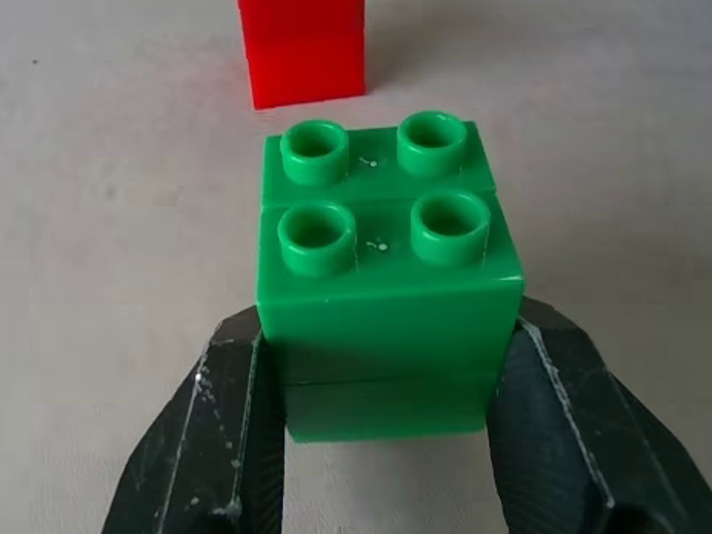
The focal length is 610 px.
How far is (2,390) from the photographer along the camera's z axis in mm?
111

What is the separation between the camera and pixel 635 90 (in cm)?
17.0

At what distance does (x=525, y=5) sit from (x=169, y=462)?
18.9 centimetres

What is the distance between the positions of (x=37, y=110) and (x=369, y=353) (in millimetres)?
139

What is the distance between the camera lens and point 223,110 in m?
0.17

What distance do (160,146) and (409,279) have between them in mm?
106

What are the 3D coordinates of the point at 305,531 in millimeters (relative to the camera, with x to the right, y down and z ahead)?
(-7, 39, 87)

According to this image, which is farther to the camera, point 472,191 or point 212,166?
point 212,166

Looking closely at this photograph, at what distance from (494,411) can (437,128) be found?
1.69 inches

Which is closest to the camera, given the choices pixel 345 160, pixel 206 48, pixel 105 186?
pixel 345 160

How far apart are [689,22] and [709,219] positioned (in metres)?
0.09

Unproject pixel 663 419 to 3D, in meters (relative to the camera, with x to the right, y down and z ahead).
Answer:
(0.045, 0.023, 0.091)

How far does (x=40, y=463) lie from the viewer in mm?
101

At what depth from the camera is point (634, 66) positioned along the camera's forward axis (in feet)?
0.58

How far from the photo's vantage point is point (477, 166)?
87 mm

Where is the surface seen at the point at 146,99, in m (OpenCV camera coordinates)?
(-0.060, -0.048, 0.172)

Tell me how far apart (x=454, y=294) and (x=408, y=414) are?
0.03 metres

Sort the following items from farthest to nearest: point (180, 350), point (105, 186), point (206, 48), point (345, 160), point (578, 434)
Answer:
point (206, 48) > point (105, 186) > point (180, 350) > point (345, 160) > point (578, 434)

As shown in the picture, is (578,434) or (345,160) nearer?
(578,434)

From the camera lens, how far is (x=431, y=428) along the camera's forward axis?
88 millimetres

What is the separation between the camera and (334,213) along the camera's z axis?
0.08 metres

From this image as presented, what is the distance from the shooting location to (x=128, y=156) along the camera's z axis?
155 millimetres

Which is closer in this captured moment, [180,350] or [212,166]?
[180,350]
